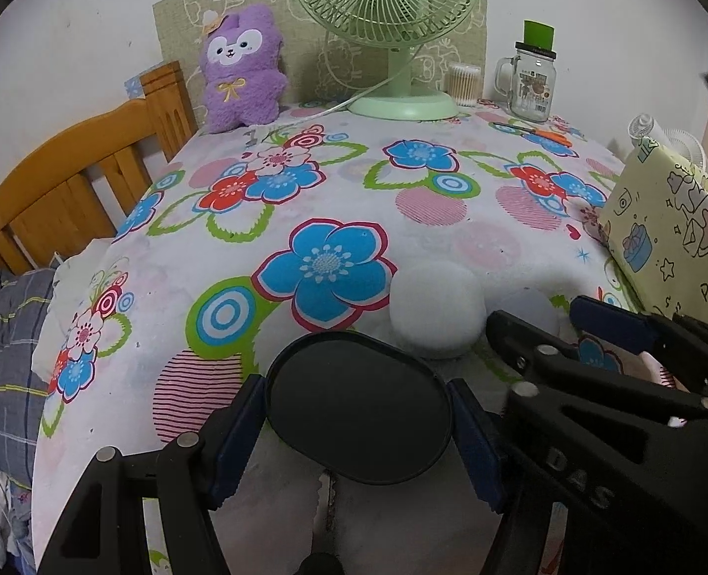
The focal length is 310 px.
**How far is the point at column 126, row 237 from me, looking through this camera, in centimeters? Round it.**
approx. 23 centimeters

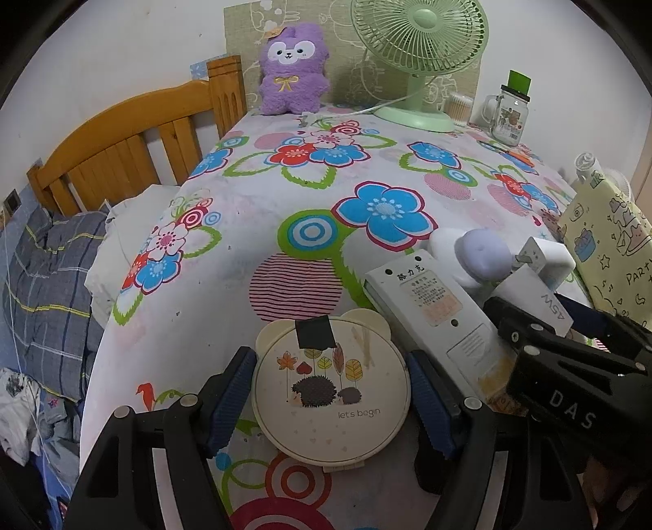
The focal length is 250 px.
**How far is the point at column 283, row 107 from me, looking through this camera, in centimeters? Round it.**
approx. 39 centimeters

